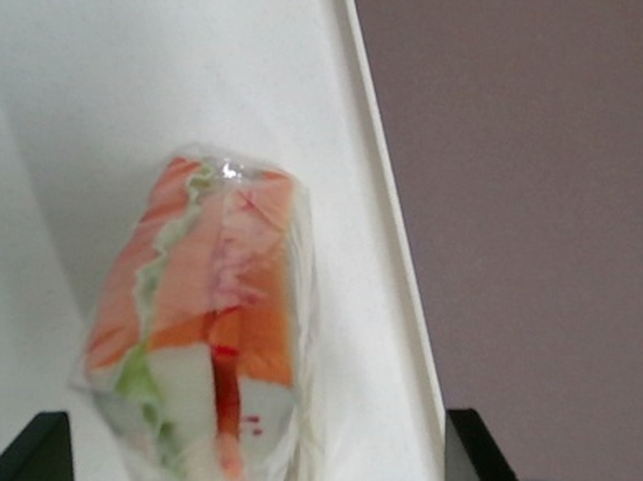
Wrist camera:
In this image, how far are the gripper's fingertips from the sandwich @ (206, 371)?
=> About 0.036 m
